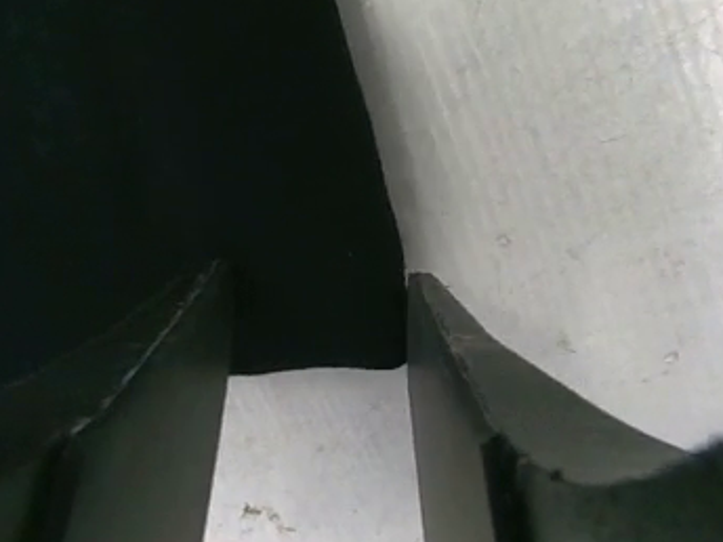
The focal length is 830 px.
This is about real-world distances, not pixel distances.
The segment joining point (648, 248) and point (232, 337) has a length of 0.08 m.
Relative to the camera, point (614, 30) sits at a depth of 0.14 m.
When point (419, 135) and point (282, 517) are compared by distance to the camera, the closer is point (419, 135).
The z-distance from the camera to point (709, 297) is 0.15 m.
The actual distance between point (282, 517) and point (419, 135) is close to 0.09 m.
